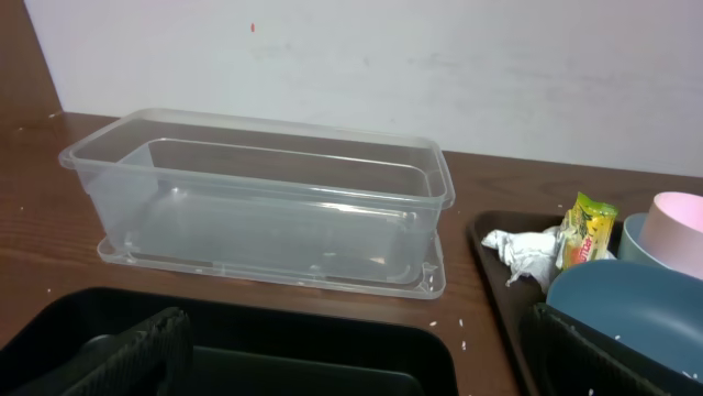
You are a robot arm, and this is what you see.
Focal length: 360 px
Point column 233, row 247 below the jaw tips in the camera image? no
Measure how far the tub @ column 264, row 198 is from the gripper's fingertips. approx. 8.1 inches
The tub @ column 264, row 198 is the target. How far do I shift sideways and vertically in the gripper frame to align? 2.8 inches to the left / 2.1 inches down
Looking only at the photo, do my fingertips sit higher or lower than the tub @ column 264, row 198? lower
